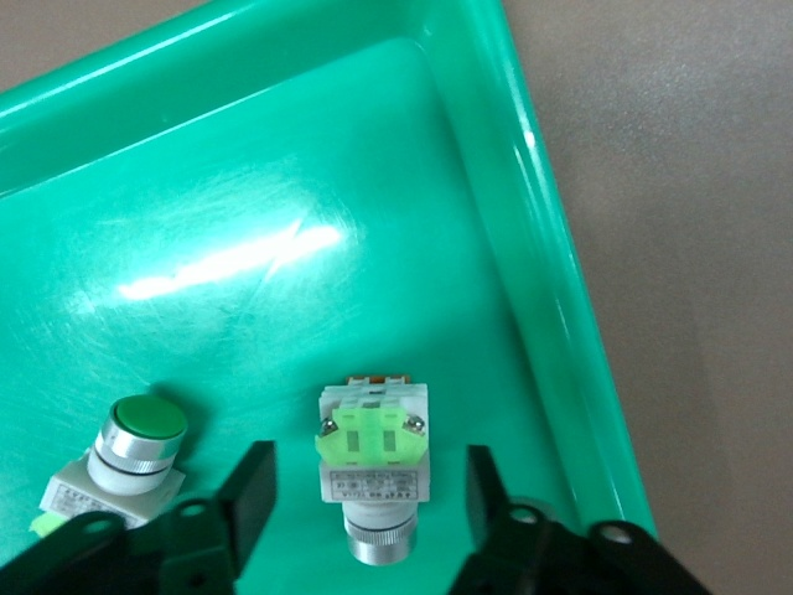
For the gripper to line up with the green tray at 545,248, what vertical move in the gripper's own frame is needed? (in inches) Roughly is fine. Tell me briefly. About 3 in up.
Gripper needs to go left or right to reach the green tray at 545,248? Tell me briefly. Hmm, right.
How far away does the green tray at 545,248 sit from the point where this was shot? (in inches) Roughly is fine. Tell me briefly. About 6 in.
